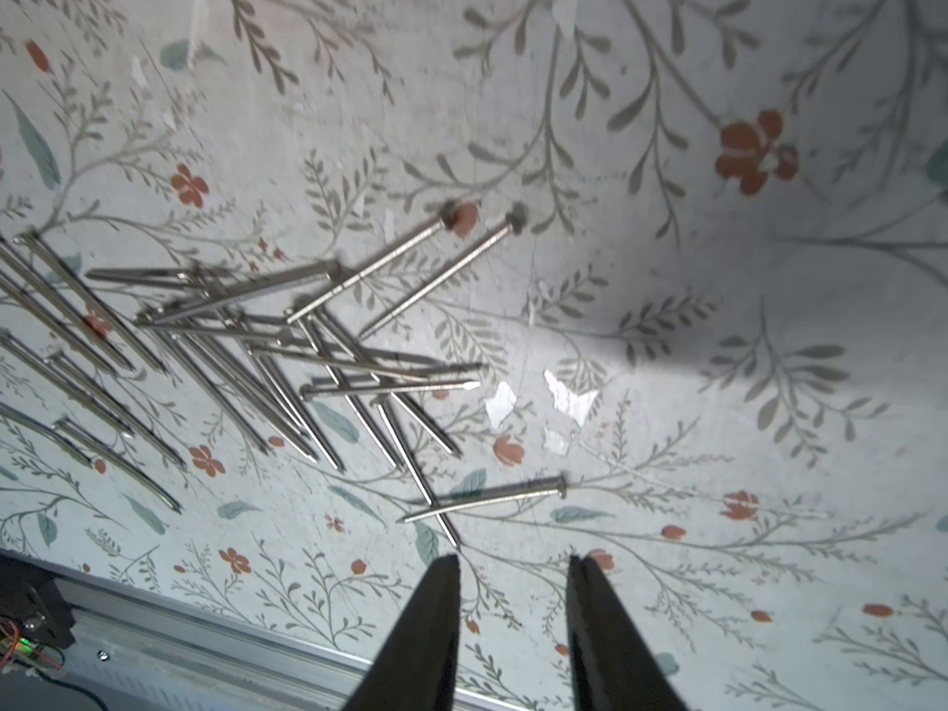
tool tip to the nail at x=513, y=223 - 0.089 meters
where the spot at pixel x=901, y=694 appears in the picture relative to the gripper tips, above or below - below
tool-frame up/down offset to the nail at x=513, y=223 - up by 0.061 meters
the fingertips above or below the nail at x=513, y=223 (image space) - below
